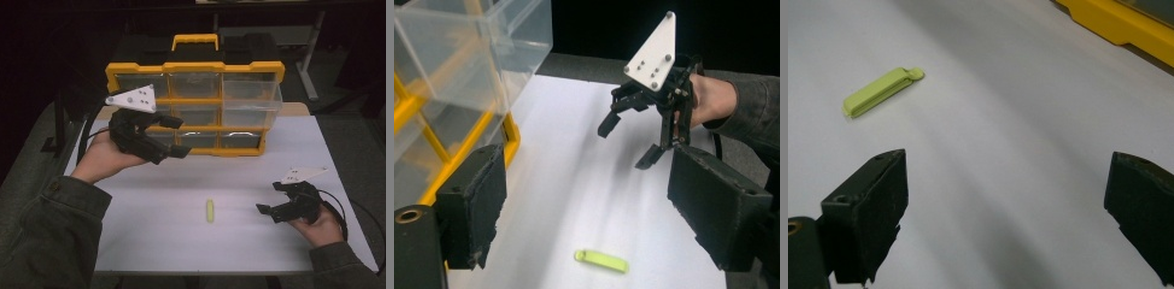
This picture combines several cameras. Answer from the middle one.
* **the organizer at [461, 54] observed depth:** 17 cm.
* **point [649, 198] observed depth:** 40 cm.
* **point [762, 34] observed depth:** 146 cm.
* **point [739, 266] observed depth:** 8 cm.
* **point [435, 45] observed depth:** 17 cm.
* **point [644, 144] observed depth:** 47 cm.
